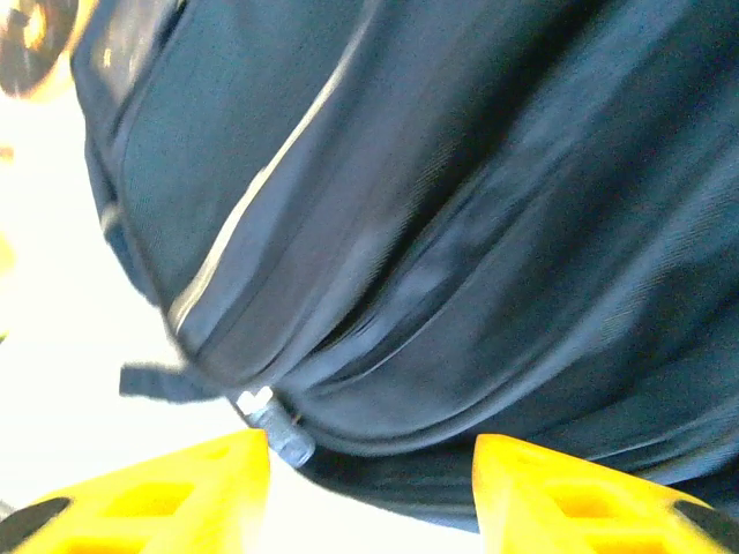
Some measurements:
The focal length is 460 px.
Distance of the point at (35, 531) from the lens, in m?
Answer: 0.057 meters
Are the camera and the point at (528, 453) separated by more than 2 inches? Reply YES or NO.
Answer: YES
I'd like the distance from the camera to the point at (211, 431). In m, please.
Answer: 0.293 meters
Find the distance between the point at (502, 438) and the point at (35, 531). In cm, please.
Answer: 7.4 centimeters
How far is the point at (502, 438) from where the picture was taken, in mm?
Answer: 87 millimeters
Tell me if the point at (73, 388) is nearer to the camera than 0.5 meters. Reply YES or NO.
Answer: YES
